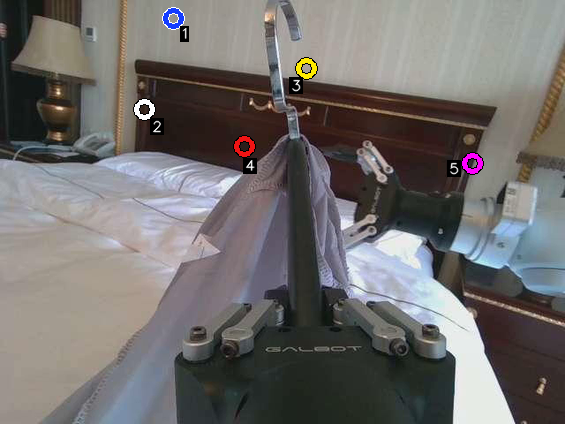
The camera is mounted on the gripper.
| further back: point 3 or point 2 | point 2 |
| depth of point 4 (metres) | 1.9 |
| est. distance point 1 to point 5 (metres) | 1.8 |
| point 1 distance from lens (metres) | 2.0 |
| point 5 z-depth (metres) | 1.5 |
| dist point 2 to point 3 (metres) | 1.1 |
